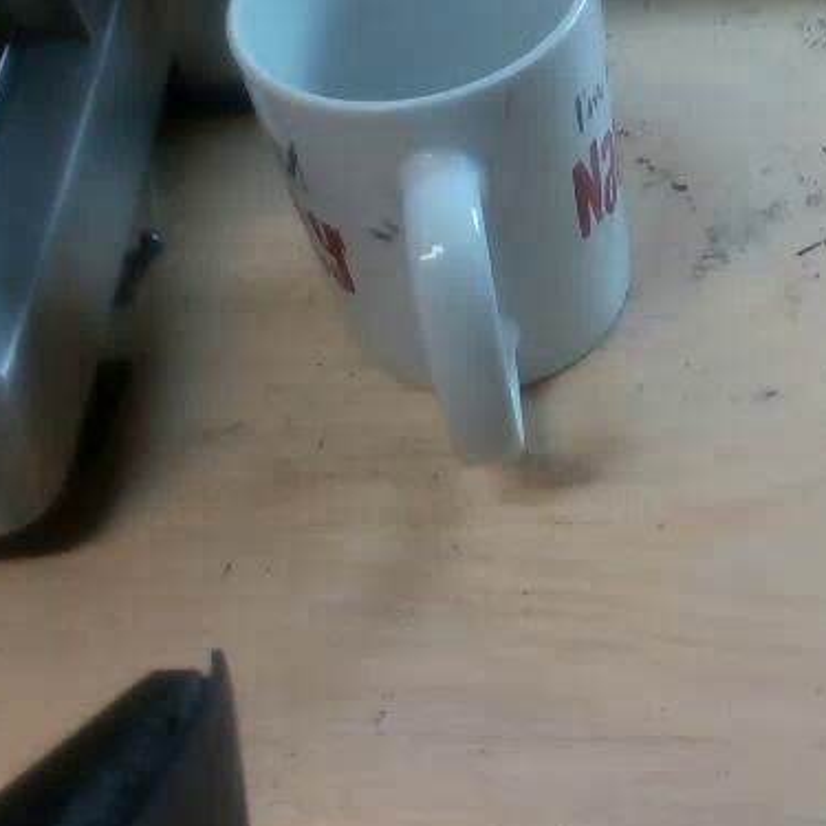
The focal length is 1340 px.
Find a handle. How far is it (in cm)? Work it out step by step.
Position in the image: (468, 338)
Endpoints: (428, 152), (497, 460)
Span in the image = √((497 − 428)² + (460 − 152)²) = 316 px
True span ≈ 6.8 cm
Distance = focal length × true span ÷ span in the image = 1340 × 6.8 ÷ 316 = 28.8 cm
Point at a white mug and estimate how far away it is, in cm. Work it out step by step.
Position in the image: (424, 62)
Endpoints: (295, 204), (616, 166)
Span in the image = √((616 − 295)² + (204 − 166)²) = 323 px
True span ≈ 7.6 cm
Distance = focal length × true span ÷ span in the image = 1340 × 7.6 ÷ 323 = 31.5 cm
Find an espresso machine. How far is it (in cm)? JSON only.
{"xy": [16, 51], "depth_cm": 36.1}
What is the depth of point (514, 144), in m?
0.288
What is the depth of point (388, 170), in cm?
28.4
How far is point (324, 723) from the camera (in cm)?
30.1
